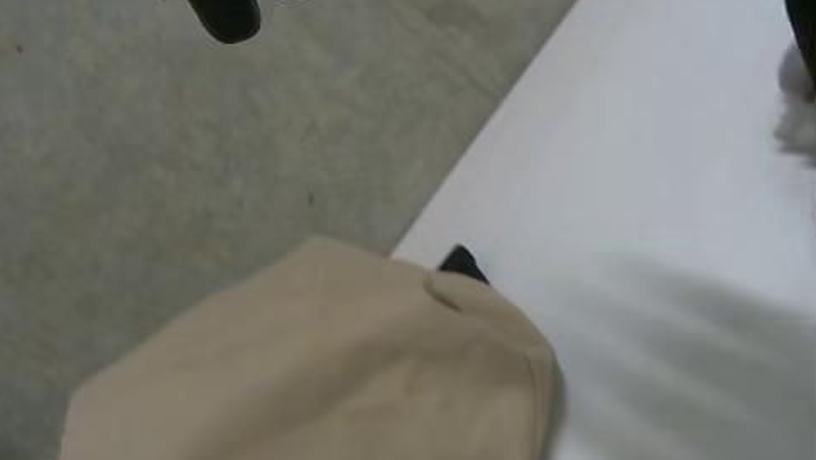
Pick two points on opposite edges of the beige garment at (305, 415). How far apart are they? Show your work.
Actual size ≈ 22.4 cm
Edge pixels: (68, 415), (548, 415)
Apparent size = 548 - 68 = 480 px
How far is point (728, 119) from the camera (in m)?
0.362
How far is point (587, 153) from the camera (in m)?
0.472
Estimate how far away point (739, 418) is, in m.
0.243
